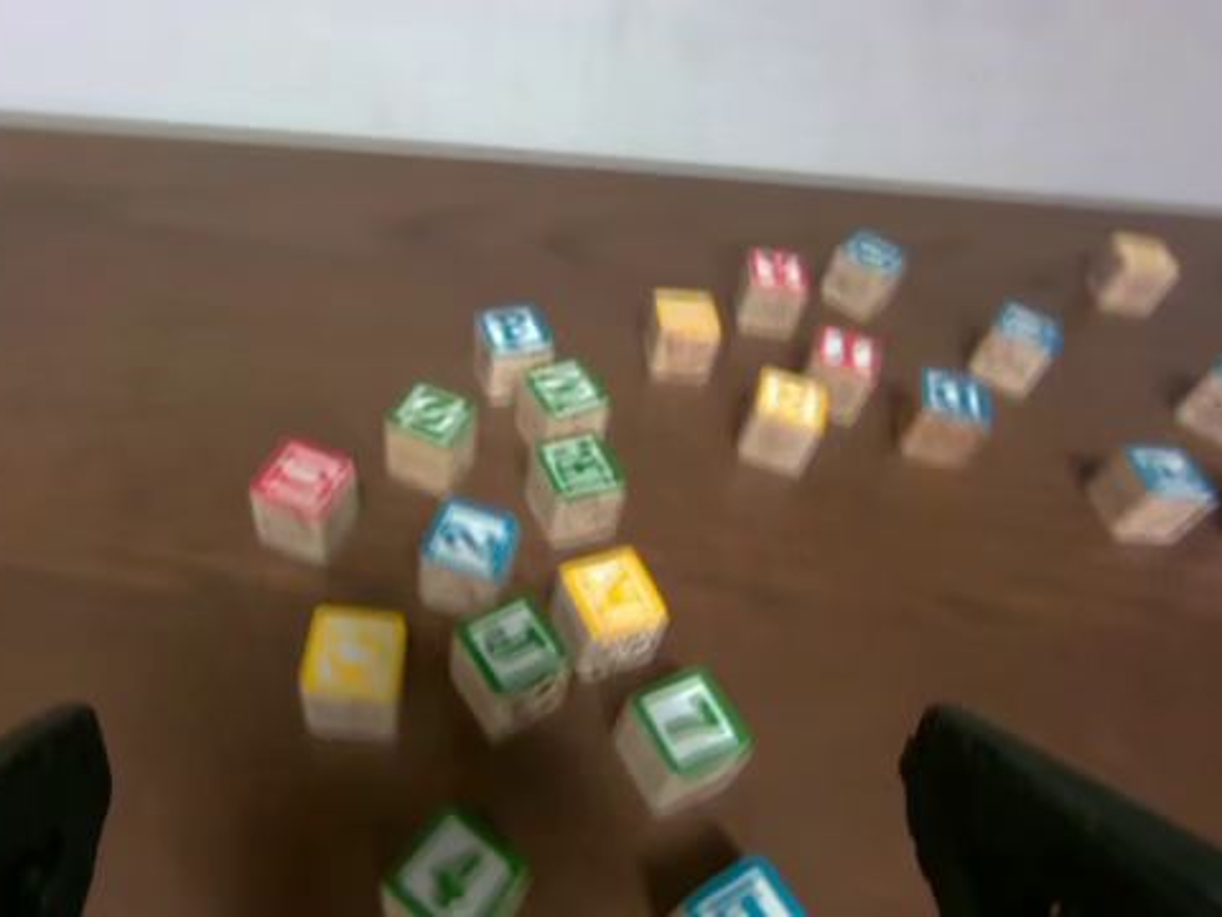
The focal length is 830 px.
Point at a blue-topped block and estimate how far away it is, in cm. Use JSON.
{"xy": [474, 533], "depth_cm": 30.5}
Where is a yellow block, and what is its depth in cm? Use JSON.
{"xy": [355, 638], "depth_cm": 27.2}
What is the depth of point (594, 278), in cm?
46.9
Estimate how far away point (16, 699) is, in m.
0.279
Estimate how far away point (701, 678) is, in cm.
27.3
